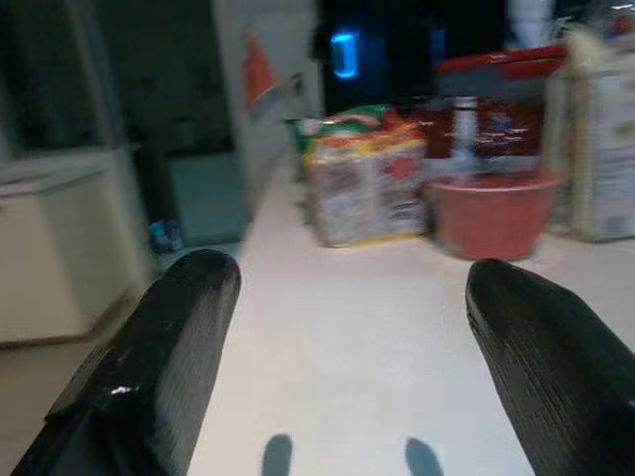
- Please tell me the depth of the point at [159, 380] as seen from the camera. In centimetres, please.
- 6.1 centimetres.
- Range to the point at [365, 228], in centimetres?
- 48.8 centimetres.
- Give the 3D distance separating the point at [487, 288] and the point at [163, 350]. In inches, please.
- 2.7 inches.
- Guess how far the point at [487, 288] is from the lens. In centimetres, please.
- 9.2 centimetres.
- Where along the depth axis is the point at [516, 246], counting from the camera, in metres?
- 0.403 metres.
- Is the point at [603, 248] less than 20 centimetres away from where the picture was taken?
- No.
